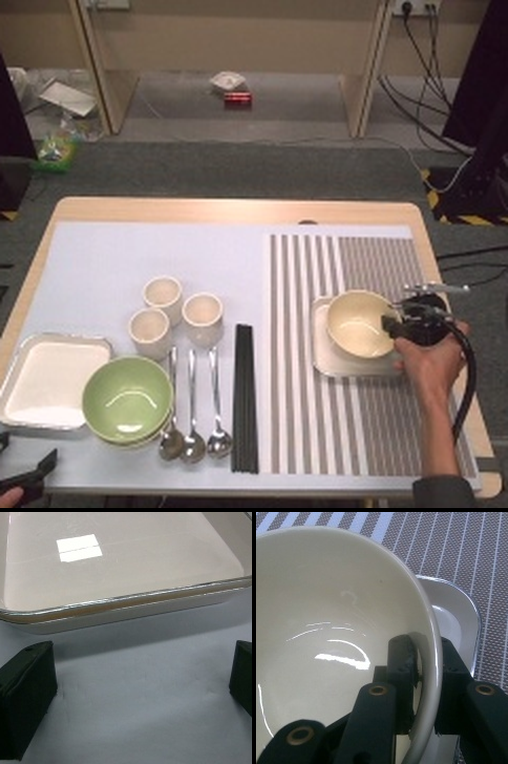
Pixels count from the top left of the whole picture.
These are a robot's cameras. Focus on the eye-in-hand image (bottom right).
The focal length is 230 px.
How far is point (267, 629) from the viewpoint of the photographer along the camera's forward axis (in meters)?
0.131

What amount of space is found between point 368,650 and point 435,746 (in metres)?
0.062

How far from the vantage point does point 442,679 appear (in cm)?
7.1

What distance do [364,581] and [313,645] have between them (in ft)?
0.201

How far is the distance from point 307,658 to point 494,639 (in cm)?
11.6

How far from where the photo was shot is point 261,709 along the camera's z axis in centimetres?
12.8

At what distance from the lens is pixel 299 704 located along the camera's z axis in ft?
0.422

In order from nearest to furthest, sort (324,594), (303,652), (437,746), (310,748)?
(310,748), (437,746), (324,594), (303,652)

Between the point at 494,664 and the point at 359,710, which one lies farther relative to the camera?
the point at 494,664

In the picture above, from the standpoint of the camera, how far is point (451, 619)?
14.7cm

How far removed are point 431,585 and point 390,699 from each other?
97 mm

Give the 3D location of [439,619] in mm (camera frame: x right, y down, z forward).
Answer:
(38, -12, 148)

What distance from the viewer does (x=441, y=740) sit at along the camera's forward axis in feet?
0.340

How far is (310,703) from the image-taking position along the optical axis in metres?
0.128

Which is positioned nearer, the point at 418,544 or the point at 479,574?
the point at 479,574

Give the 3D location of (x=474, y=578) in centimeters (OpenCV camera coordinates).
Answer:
(6.6, -4.2, 15.8)

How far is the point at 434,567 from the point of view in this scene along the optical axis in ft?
0.551
